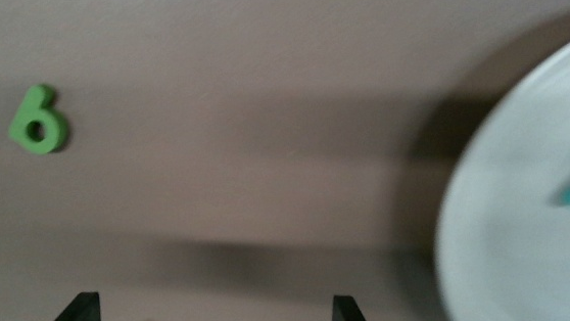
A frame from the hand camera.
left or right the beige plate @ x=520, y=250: Right
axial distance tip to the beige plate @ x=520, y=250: 2.7 cm
